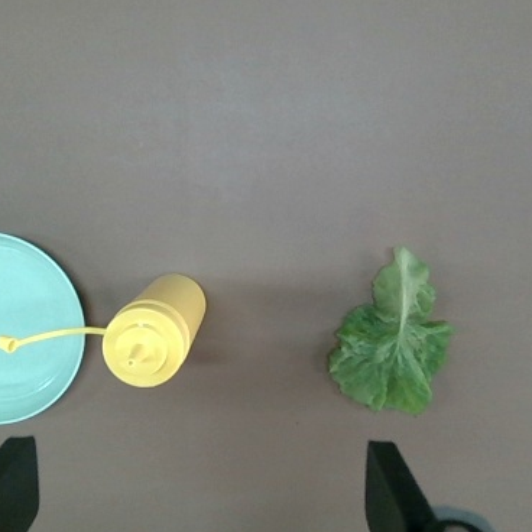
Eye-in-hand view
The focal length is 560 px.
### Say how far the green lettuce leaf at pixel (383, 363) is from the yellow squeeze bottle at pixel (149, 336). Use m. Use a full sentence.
The distance separating the green lettuce leaf at pixel (383, 363) and the yellow squeeze bottle at pixel (149, 336) is roughly 0.268 m.

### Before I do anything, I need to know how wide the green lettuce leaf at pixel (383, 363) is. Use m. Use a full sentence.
The width across the green lettuce leaf at pixel (383, 363) works out to 0.108 m.

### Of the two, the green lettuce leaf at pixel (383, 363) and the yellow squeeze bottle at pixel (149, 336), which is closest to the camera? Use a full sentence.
Between the green lettuce leaf at pixel (383, 363) and the yellow squeeze bottle at pixel (149, 336), the one more in the foreground is the yellow squeeze bottle.

